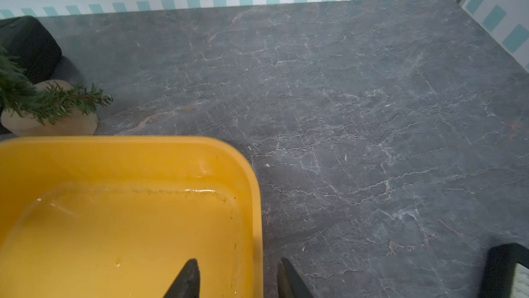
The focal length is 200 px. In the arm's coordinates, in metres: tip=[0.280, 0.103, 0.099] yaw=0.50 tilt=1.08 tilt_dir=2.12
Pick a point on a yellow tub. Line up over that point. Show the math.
Yellow tub: pixel (84, 218)
Spot straight below the gripper: (250, 291)
Error right in the picture ≈ -0.164 m
Error up in the picture ≈ 0.057 m
Picture right, in the arm's axes = (cos(yaw), sin(yaw)) = (cos(0.50), sin(0.50)) = (0.878, 0.479)
Picture up, in the arm's axes = (-sin(yaw), cos(yaw)) = (-0.479, 0.878)
Move = error right · picture right + error up · picture up = -0.164 · (0.878, 0.479) + 0.057 · (-0.479, 0.878) = (-0.171, -0.029) m
Goal = tip + move = (0.280, 0.103) + (-0.171, -0.029) = (0.109, 0.074) m
Length of the move = √((-0.171)² + (-0.029)²) = 0.173 m
Lined up already (within 0.02 m)? 0.173 ≥ 0.02, so no
